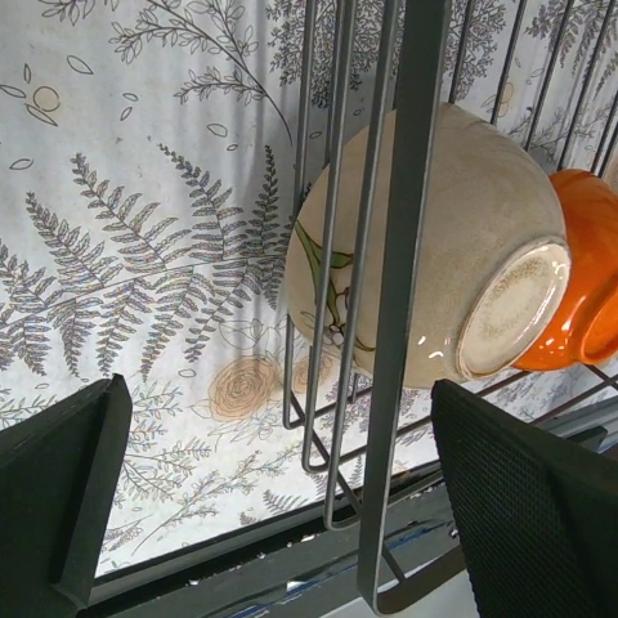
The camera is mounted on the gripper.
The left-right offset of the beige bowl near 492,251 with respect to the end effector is 2.7 inches to the right.
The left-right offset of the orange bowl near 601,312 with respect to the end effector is 6.0 inches to the right.
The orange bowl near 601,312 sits 10.4 inches from the camera.
